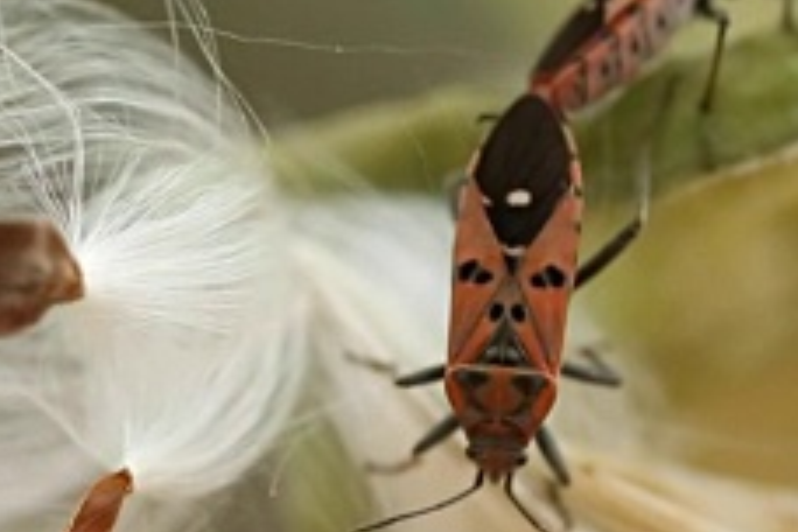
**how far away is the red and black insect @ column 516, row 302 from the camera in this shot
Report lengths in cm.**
12.9 cm.

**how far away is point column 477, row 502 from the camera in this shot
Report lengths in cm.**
13.4 cm.

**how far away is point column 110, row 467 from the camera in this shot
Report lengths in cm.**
12.8 cm.

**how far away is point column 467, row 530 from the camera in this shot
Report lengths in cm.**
13.5 cm.

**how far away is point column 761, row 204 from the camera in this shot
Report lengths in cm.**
13.0 cm.

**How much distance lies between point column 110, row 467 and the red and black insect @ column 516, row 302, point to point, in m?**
0.013 m.

